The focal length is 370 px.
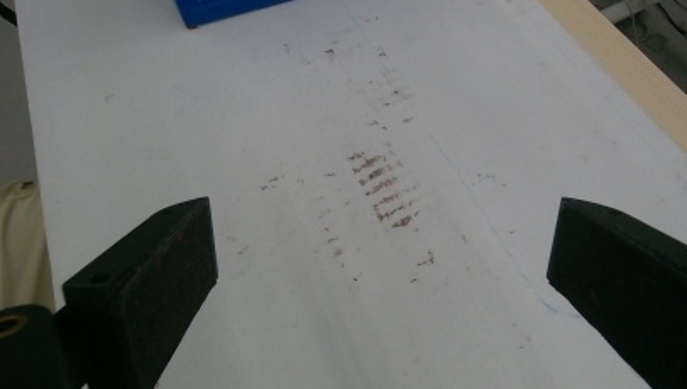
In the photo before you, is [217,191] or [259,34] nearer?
[217,191]

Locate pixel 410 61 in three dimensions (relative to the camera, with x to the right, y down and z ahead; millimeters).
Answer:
(64, -128, 352)

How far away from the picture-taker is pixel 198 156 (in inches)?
11.64

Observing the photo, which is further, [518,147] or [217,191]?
[518,147]

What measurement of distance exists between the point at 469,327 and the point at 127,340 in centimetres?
23.6

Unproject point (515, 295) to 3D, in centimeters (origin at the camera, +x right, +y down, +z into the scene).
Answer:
(12.3, 7.2, 26.2)

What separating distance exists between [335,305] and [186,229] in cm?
18.9

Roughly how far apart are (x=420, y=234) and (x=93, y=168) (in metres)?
0.26

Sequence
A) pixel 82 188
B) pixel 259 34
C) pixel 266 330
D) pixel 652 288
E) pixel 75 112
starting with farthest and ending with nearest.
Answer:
pixel 259 34
pixel 75 112
pixel 82 188
pixel 266 330
pixel 652 288

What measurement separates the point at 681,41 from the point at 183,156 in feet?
6.06

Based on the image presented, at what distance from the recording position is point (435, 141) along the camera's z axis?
314 millimetres

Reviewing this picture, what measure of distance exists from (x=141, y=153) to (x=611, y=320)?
1.033ft

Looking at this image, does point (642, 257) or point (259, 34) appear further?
point (259, 34)

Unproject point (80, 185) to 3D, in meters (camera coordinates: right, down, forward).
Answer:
(-0.202, -0.007, 0.281)

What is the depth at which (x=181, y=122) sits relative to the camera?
30.9cm

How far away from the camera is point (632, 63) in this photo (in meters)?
0.38

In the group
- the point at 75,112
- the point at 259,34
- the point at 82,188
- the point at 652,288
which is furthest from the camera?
the point at 259,34

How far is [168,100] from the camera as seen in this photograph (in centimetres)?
31.8

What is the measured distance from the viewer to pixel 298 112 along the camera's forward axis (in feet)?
1.05

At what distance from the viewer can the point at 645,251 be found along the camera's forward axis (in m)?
0.07

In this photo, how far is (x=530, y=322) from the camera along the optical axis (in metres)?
0.26

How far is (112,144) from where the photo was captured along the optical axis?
29.7cm

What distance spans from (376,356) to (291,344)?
56mm
